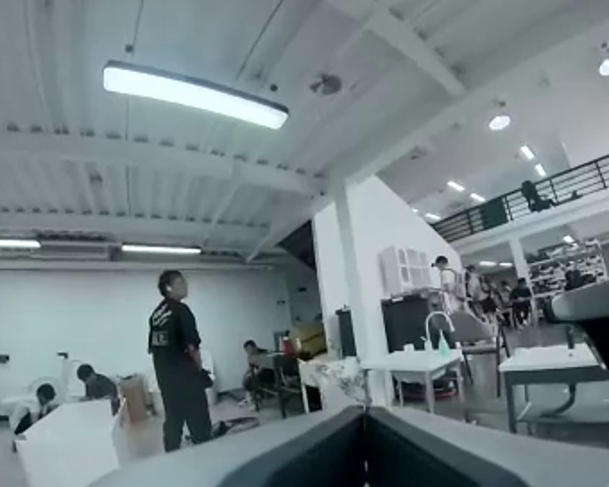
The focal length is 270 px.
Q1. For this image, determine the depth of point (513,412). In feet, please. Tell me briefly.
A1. Depth: 3.3 feet.

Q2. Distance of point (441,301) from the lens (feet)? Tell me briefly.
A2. 7.7 feet or so.

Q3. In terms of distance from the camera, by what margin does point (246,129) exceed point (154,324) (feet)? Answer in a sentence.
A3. It's 1.1 feet deeper.

